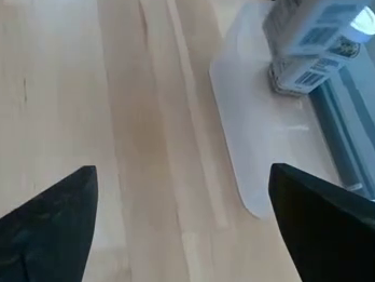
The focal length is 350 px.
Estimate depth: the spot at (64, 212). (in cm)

Roughly 7.5 centimeters.

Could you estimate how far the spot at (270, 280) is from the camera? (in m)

0.314 meters.

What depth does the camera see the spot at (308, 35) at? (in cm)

Roughly 26.5 centimeters.

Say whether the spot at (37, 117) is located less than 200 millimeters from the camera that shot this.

No

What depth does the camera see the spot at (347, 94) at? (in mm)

The depth is 396 millimeters.

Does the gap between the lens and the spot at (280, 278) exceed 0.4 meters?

No

